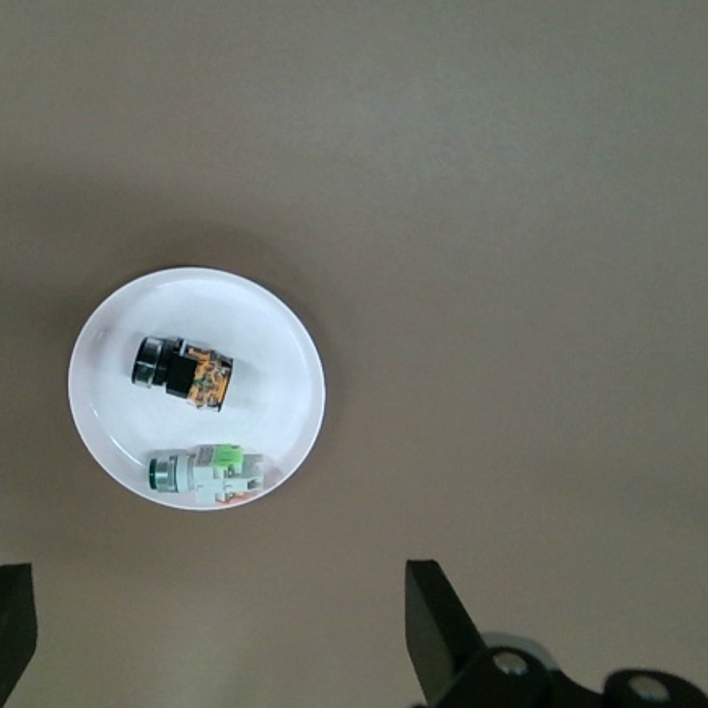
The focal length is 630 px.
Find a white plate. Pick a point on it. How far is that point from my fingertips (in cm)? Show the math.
Where the fingertips would meet: pixel (219, 573), depth ≈ 16.4 cm
White plate: pixel (269, 415), depth ≈ 45.9 cm
Forward = object depth − fingertip depth = 45.9 − 16.4 = 29.5 cm
Right of the fingertips ≈ 1.7 cm
Down from the fingertips ≈ -0.8 cm
Total distance = √(forward² + right² + down²) = √(29.5² + 1.7² + (-0.8)²) = 29.6 cm
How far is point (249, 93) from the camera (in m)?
0.406
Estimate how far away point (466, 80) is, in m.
0.398
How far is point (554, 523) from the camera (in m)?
0.482
